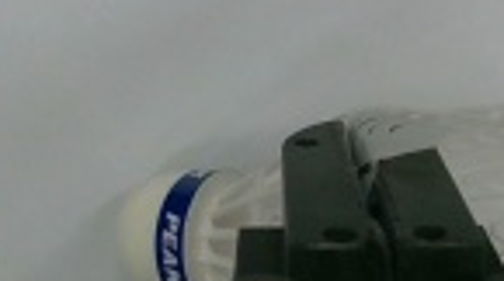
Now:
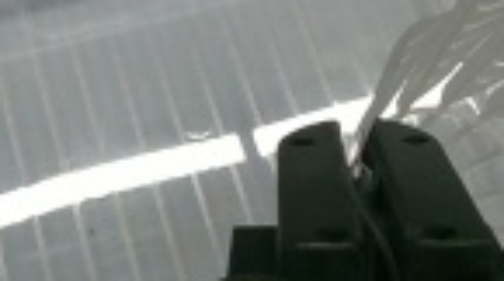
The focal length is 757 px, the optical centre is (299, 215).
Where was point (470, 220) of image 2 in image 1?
on the gripper
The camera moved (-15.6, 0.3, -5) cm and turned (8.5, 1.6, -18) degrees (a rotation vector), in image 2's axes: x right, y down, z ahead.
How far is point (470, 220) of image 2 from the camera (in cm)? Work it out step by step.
Same point in image 1: it moves with the camera, so can't triangulate
Depth by eye ≈ 9.2 cm
